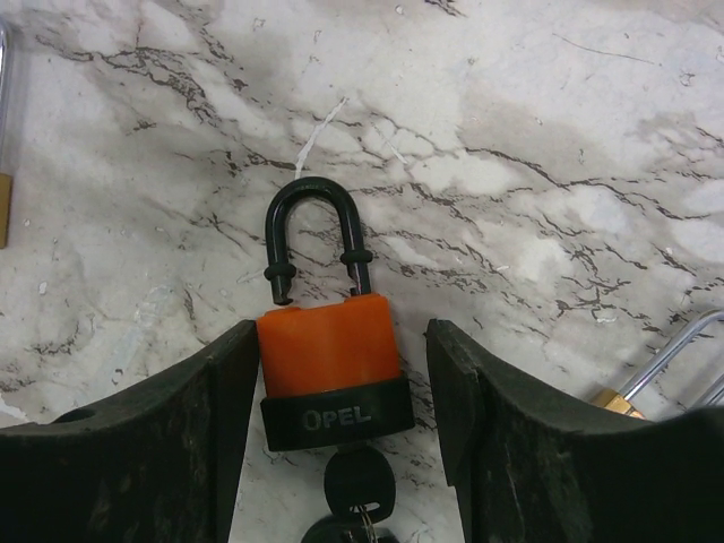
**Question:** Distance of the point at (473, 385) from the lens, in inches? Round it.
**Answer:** 4 inches

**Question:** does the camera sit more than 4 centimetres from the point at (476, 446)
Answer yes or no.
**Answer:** yes

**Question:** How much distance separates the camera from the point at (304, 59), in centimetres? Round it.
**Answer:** 15 centimetres

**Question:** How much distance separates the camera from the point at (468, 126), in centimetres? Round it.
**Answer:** 15 centimetres

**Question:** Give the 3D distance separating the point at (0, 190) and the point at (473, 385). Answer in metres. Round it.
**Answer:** 0.16 metres

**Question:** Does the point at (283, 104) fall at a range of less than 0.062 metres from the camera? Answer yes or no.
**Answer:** no

